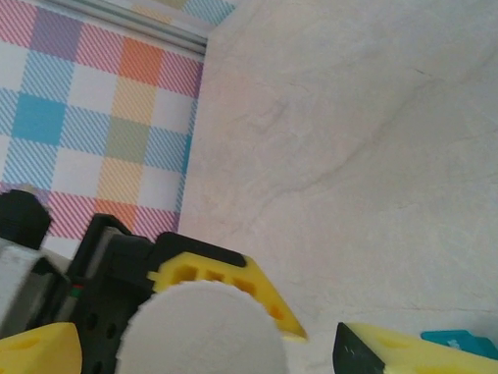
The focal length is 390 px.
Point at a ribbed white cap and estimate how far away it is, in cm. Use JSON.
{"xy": [201, 357], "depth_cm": 9.2}
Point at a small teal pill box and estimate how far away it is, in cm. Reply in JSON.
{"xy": [461, 341], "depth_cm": 22.4}
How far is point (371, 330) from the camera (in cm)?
8.6
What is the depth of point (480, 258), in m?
0.254
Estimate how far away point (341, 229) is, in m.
0.373
